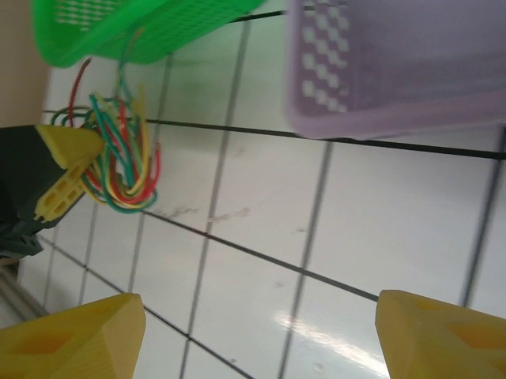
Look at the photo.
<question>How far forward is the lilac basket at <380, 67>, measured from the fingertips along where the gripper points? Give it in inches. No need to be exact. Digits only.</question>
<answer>6</answer>
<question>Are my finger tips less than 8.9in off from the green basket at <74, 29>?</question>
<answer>Nope.</answer>
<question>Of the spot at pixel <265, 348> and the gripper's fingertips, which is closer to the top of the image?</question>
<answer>The gripper's fingertips.</answer>
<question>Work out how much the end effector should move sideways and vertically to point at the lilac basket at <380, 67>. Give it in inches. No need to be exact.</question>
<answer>right: 3, then up: 2</answer>
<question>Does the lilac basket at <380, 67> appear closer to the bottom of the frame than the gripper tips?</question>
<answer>Nope.</answer>
